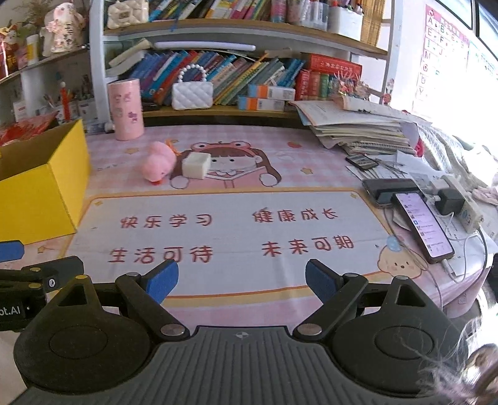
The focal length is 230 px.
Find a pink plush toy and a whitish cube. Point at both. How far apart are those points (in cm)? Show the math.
Pink plush toy: at (158, 164), depth: about 37.6 cm
Whitish cube: at (196, 164), depth: about 40.4 cm
Offset across the image: about 6.2 cm
Depth offset = 40.4 - 37.6 = 2.8 cm
Distance = sqrt(offset across the image^2 + depth offset^2) = sqrt(6.2^2 + 2.8^2) = 6.8 cm
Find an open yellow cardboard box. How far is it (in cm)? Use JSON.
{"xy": [40, 184], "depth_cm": 22.0}
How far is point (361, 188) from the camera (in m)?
0.429
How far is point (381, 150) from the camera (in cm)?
53.7
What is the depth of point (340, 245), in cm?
30.4
